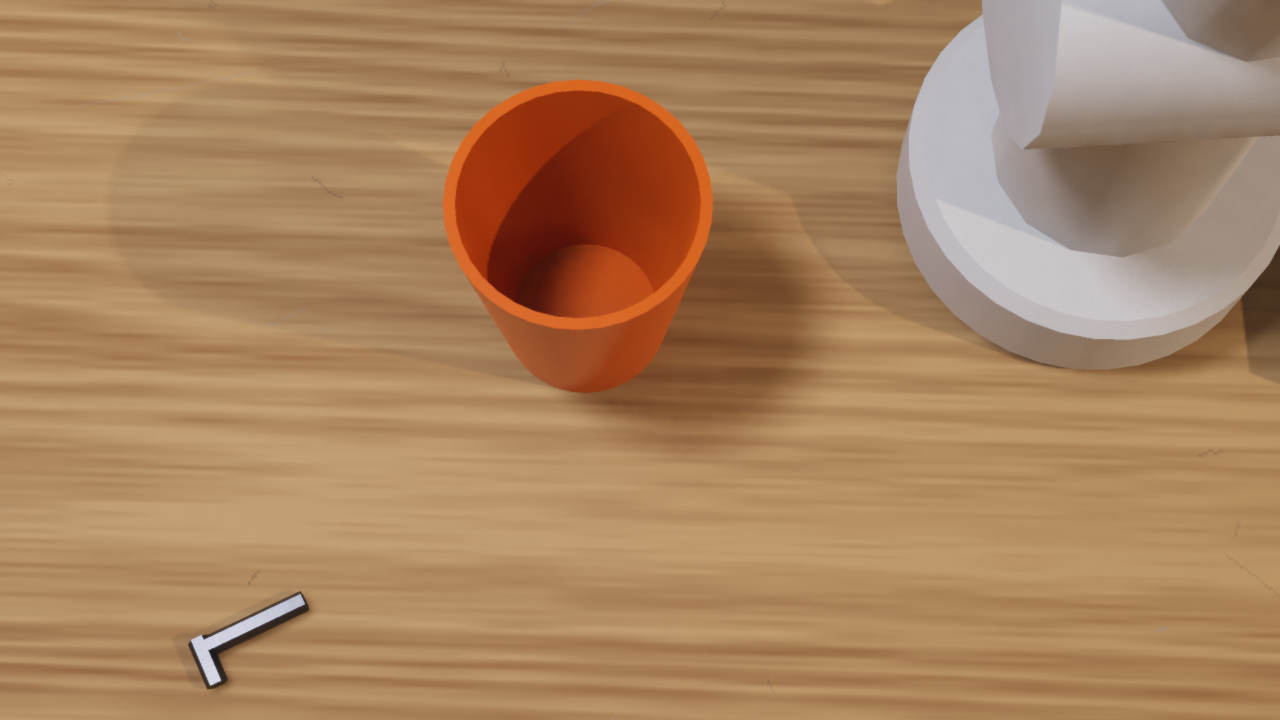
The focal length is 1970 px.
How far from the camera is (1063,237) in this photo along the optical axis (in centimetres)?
53.9

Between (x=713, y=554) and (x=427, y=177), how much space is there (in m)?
0.142

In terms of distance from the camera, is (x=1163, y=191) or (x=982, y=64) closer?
(x=1163, y=191)

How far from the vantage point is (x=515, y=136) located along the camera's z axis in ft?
1.680

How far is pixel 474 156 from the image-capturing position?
501 mm

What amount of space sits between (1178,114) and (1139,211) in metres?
0.082

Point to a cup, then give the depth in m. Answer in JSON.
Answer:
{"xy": [579, 227], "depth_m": 0.567}

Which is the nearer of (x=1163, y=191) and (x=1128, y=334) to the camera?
(x=1163, y=191)

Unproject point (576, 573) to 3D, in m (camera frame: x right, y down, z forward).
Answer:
(-0.018, 0.060, 0.550)

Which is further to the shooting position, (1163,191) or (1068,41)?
(1163,191)

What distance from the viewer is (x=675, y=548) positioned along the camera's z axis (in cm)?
55.2

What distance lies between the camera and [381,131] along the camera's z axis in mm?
592

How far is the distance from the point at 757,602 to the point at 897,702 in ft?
0.154

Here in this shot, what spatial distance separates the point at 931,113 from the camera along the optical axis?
55.6cm

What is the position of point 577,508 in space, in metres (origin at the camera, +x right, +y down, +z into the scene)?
(-0.018, 0.042, 0.556)

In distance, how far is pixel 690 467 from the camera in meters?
0.560

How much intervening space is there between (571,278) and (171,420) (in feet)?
0.399

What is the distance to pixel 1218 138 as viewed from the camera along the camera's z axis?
45.5 cm
